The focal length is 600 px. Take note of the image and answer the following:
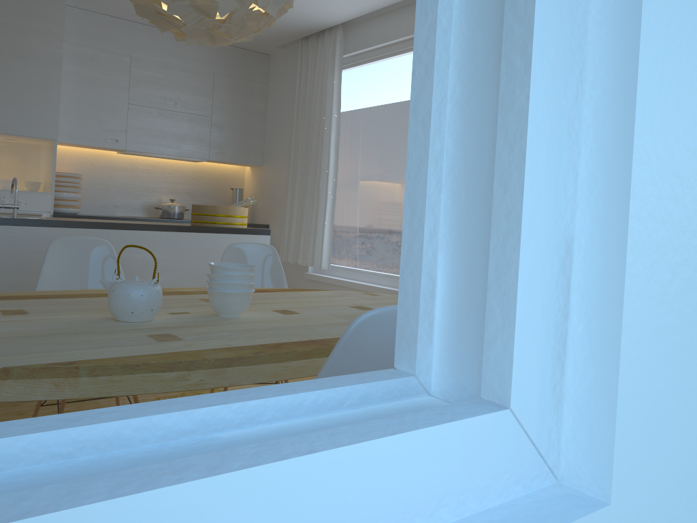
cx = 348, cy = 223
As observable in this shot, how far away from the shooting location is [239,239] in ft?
12.8

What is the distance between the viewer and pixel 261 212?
6.24 meters

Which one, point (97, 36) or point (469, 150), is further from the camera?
point (97, 36)

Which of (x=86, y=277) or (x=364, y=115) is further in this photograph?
(x=364, y=115)

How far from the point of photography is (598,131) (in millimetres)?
192

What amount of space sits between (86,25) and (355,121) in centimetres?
245

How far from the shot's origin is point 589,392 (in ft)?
0.62

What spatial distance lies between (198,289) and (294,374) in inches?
44.0

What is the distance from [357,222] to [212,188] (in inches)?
78.0

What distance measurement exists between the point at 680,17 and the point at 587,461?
0.48ft

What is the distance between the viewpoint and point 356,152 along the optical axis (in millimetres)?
5163

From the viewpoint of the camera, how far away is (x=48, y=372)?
117cm

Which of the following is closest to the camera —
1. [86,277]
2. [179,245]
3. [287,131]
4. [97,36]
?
[86,277]

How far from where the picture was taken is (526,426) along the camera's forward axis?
0.61 ft

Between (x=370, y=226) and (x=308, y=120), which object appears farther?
(x=308, y=120)

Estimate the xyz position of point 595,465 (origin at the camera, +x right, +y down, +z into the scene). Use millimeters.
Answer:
(77, 76, 188)

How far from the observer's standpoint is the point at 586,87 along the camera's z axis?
7.7 inches

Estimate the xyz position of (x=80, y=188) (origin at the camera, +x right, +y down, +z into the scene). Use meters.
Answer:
(-2.37, -0.31, 5.34)

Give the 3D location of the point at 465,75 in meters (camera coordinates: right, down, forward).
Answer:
(0.04, -0.05, 0.21)

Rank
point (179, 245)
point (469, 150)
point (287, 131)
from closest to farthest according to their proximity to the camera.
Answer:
point (469, 150) → point (179, 245) → point (287, 131)

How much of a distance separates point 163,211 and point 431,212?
19.3ft

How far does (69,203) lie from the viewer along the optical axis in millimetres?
5234

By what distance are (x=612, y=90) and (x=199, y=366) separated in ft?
4.05
